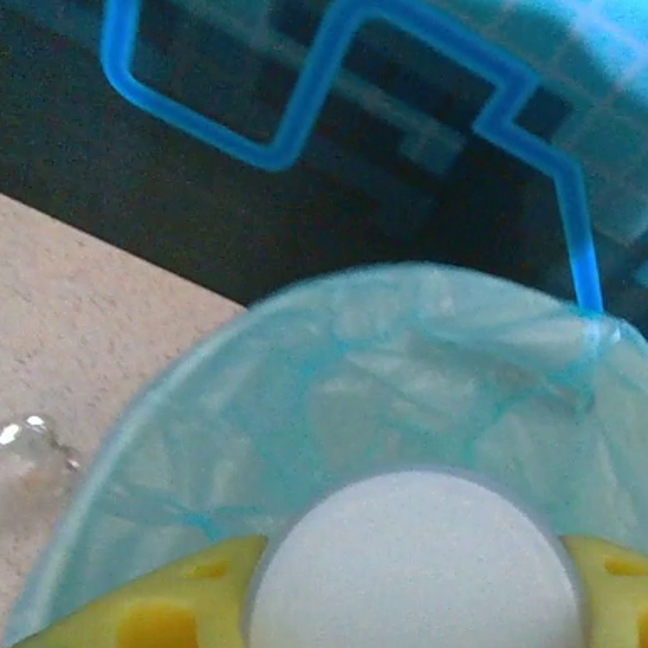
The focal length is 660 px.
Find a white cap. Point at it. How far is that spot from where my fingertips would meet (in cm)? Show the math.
Where the fingertips would meet: at (420, 578), depth ≈ 9.3 cm
White cap: at (417, 603), depth ≈ 6.5 cm
Ahead = object depth - fingertip depth = 6.5 - 9.3 = -2.8 cm
Right of the fingertips ≈ -0.1 cm
Down from the fingertips ≈ -0.8 cm
Distance = √(ahead² + right² + down²) = √((-2.8)² + (-0.1)² + (-0.8)²) = 2.9 cm
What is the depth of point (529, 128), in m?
0.387
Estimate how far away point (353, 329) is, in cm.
21.6
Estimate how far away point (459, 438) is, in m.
0.290
